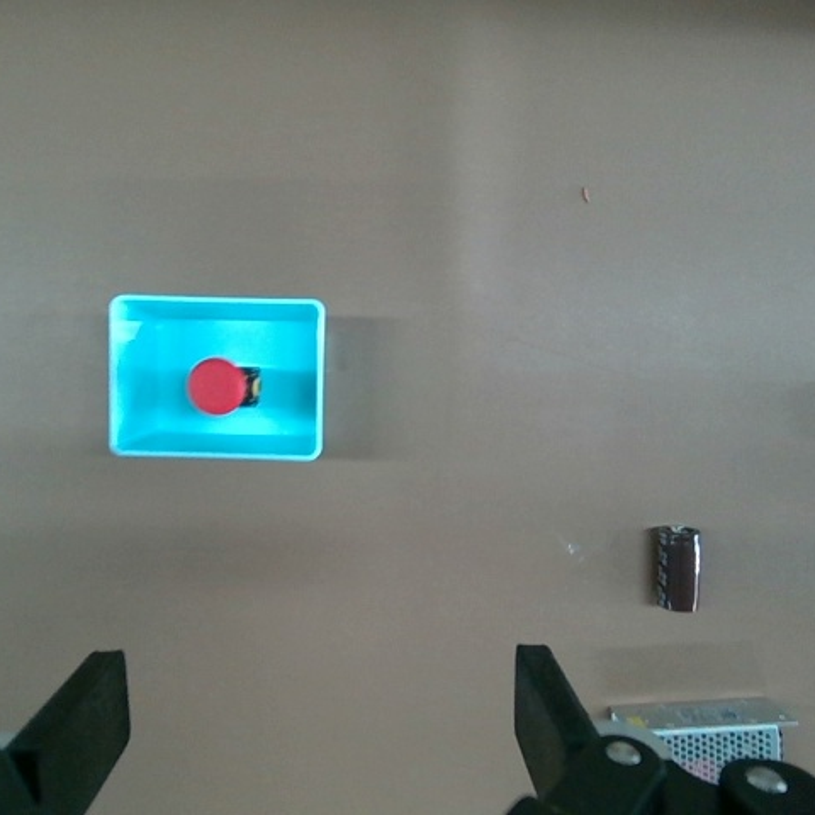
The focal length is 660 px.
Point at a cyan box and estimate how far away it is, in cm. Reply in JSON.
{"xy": [216, 306], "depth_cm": 46.4}
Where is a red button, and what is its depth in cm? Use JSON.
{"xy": [214, 387], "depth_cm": 43.3}
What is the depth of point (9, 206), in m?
0.51
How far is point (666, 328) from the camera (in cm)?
50.9
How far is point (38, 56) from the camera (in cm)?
49.8
